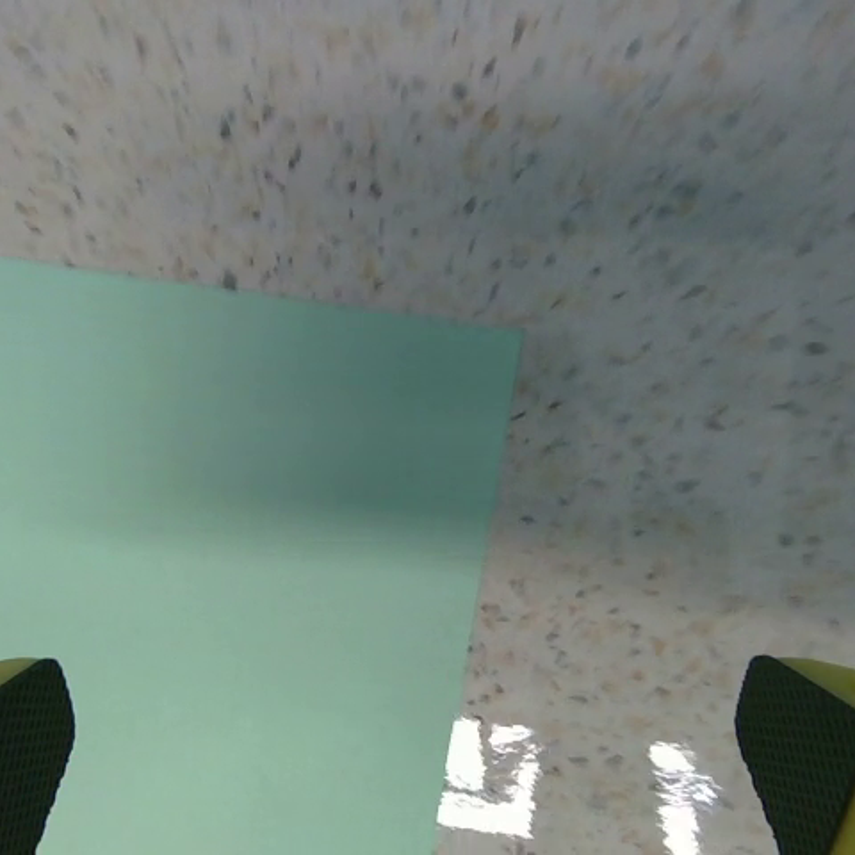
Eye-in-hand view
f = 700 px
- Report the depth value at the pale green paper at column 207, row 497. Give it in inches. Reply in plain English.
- About 5.8 inches.
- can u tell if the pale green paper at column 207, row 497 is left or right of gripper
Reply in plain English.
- Should be left.
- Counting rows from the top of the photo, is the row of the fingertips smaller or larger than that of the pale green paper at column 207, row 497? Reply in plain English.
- The row number is larger for the fingertips.
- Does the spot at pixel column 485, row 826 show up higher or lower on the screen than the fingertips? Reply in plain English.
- The spot at pixel column 485, row 826 is lower in the picture.
